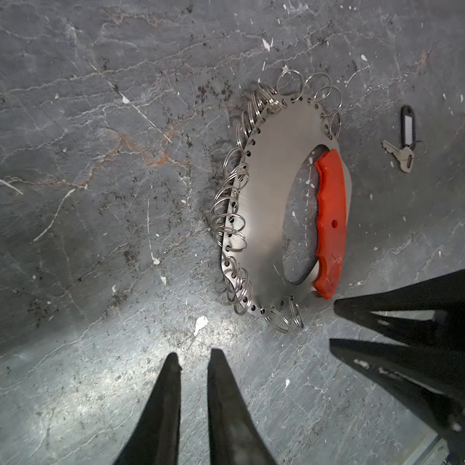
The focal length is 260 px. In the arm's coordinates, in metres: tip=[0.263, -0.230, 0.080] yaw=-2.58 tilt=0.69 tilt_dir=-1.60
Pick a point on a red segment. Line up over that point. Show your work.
Red segment: pixel (331, 219)
Going straight down, the gripper lands at: (144, 321)
Gap right in the picture ≈ 0.156 m
Gap up in the picture ≈ 0.062 m
Picture right, in the arm's axes = (cos(yaw), sin(yaw)) = (cos(-2.58), sin(-2.58)) = (-0.846, -0.533)
Picture up, in the arm's axes = (-sin(yaw), cos(yaw)) = (0.533, -0.846)
Move = gap right * picture right + gap up * picture up = 0.156 * (-0.846, -0.533) + 0.062 * (0.533, -0.846) = (-0.099, -0.136) m
Target = tip + move = (0.263, -0.230) + (-0.099, -0.136) = (0.164, -0.366) m
Length of the move = sqrt((-0.099)^2 + (-0.136)^2) = 0.168 m
Lined up before moving (within 0.02 m)? 0.168 >= 0.02, so no
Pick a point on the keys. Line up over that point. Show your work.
Keys: pixel (403, 138)
Going straight down, the gripper lands at: (144, 321)
Gap right in the picture ≈ 0.283 m
Gap up in the picture ≈ 0.149 m
Picture right, in the arm's axes = (cos(yaw), sin(yaw)) = (cos(-2.58), sin(-2.58)) = (-0.846, -0.533)
Picture up, in the arm's axes = (-sin(yaw), cos(yaw)) = (0.533, -0.846)
Move = gap right * picture right + gap up * picture up = 0.283 * (-0.846, -0.533) + 0.149 * (0.533, -0.846) = (-0.160, -0.277) m
Target = tip + move = (0.263, -0.230) + (-0.160, -0.277) = (0.103, -0.507) m
Length of the move = sqrt((-0.160)^2 + (-0.277)^2) = 0.320 m
Lined up before moving (within 0.02 m)? 0.320 >= 0.02, so no
